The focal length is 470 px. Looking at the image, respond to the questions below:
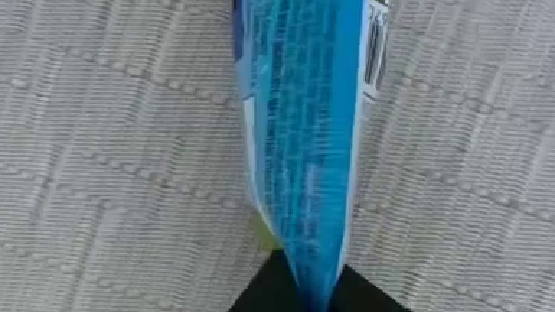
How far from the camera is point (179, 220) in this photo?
11.8 centimetres

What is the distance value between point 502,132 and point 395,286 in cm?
4.6

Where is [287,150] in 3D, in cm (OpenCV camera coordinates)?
(0.2, -0.1, 8.8)

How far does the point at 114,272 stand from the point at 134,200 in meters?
0.020

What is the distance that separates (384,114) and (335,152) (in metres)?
0.037

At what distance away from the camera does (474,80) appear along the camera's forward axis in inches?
4.66

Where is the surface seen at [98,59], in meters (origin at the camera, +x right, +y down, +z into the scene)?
(-0.046, -0.025, 0.120)

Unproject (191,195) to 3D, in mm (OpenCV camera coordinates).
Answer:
(-22, 10, 118)

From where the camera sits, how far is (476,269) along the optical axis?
0.382 feet

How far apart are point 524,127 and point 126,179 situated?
3.95 inches

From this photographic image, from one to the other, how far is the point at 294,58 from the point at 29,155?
77 millimetres

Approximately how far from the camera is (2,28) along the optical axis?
12.0cm

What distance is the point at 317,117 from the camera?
0.286 ft

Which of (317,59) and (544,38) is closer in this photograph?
(317,59)

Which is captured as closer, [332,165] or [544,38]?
[332,165]

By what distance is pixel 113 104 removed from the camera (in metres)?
0.119

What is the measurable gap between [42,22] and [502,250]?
0.429ft

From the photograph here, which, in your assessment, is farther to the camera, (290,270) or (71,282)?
(71,282)

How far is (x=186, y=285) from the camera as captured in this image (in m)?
0.117

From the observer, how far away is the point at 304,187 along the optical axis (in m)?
0.087

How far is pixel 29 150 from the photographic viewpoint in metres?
0.119
